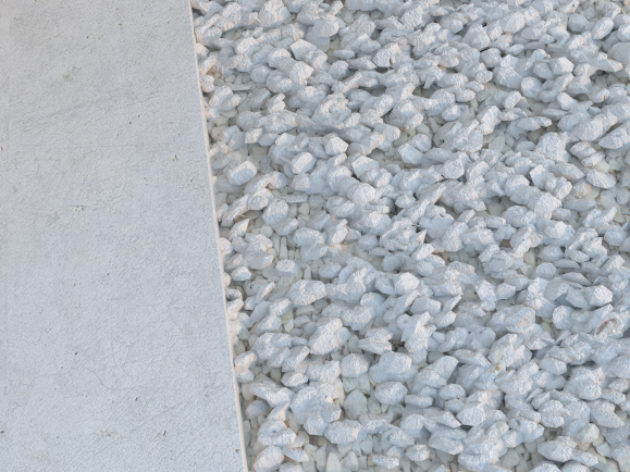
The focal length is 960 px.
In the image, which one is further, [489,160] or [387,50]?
[387,50]

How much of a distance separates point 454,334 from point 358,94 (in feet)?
1.87

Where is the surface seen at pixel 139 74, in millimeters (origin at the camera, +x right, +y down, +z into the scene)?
(-366, -337, 2024)

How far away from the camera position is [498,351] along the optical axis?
1.63m

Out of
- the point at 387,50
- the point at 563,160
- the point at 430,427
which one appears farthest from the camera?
the point at 387,50

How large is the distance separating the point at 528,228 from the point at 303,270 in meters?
0.43

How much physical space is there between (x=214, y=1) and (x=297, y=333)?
2.70 feet

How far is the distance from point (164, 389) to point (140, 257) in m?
0.27

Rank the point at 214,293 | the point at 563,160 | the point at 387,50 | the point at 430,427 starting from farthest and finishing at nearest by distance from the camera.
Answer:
1. the point at 387,50
2. the point at 563,160
3. the point at 214,293
4. the point at 430,427

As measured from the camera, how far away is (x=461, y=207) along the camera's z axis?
182 cm

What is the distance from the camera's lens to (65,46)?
6.84ft

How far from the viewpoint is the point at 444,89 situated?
1948 mm

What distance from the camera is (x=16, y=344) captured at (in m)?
1.73

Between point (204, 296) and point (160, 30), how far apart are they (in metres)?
0.66

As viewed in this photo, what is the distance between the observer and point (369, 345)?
1.68 m

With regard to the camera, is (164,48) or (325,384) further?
(164,48)

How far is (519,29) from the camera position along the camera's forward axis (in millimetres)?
2018

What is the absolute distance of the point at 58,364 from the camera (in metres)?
1.70

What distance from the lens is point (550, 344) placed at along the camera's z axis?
1666 mm

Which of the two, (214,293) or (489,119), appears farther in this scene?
(489,119)

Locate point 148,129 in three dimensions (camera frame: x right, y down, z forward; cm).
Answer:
(-34, -21, 195)

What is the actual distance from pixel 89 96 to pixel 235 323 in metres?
0.62

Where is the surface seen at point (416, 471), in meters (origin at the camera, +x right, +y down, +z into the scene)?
(0.17, 0.39, 1.59)
